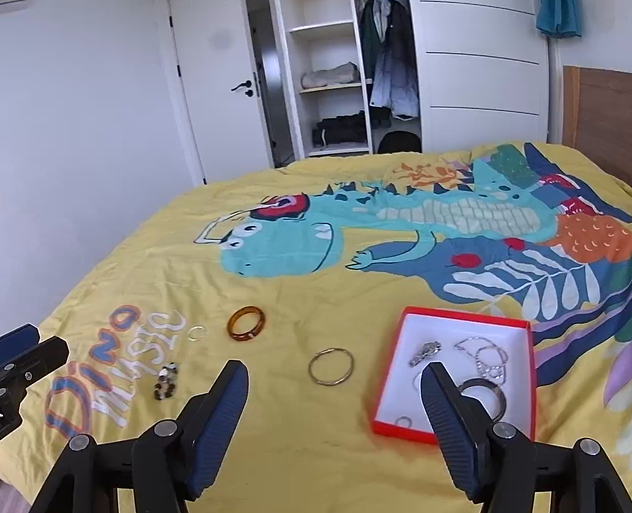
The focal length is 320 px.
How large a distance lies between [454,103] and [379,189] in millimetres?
856

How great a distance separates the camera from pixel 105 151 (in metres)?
1.626

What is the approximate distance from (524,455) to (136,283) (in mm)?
880

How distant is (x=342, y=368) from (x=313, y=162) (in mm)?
1039

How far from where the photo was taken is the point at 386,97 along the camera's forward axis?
1493 millimetres

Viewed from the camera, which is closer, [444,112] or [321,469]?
[321,469]

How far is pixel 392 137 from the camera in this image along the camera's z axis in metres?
1.957

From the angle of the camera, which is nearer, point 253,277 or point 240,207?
point 253,277

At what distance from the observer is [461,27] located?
1.153m

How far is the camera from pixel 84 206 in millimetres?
1504

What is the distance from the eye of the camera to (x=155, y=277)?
75.6 cm

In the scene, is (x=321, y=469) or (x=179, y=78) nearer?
(x=321, y=469)

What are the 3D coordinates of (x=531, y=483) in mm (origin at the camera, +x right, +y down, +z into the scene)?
(50, 52, 46)

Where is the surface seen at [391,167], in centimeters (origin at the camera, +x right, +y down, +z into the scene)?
(28.8, -35.0, 117.3)

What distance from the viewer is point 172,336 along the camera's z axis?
0.564 m

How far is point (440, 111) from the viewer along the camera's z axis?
1.420 metres

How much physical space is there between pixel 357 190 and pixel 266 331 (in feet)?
2.013
